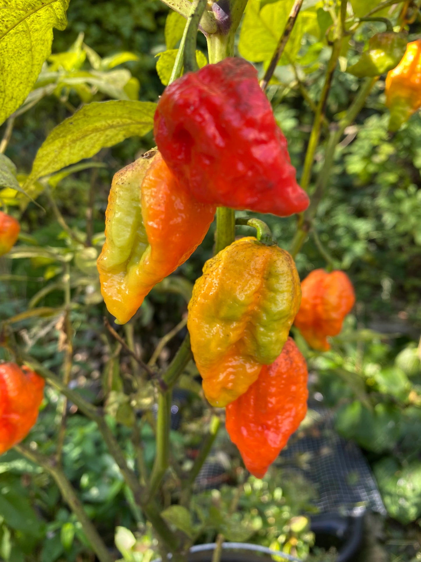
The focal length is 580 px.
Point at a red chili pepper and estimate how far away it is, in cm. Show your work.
Location: (227, 141)
Endpoints: (179, 78), (284, 215)
Size in the image = √((284 - 179)² + (215 - 78)²) = 173 px
True size ≈ 5.0 cm
Distance = focal length × true size / size in the image = 580 × 5.0 / 173 = 16.8 cm
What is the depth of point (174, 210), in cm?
18.8
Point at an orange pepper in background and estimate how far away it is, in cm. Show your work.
Location: (146, 233)
Endpoints: (117, 319), (168, 167)
Size in the image = √((168 - 117)² + (319 - 167)²) = 160 px
True size ≈ 5.4 cm
Distance = focal length × true size / size in the image = 580 × 5.4 / 160 = 19.6 cm
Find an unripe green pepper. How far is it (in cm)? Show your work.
Location: (380, 55)
Endpoints: (354, 75), (405, 35)
Size in the image = √((405 - 354)² + (75 - 35)²) = 65 px
True size ≈ 2.8 cm
Distance = focal length × true size / size in the image = 580 × 2.8 / 65 = 25.0 cm
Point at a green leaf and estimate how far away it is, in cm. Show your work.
Location: (91, 133)
Endpoints: (28, 177), (155, 104)
Size in the image = √((155 - 28)² + (177 - 104)²) = 146 px
True size ≈ 5.9 cm
Distance = focal length × true size / size in the image = 580 × 5.9 / 146 = 23.4 cm
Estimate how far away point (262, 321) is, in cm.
22.9
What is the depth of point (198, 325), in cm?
22.4
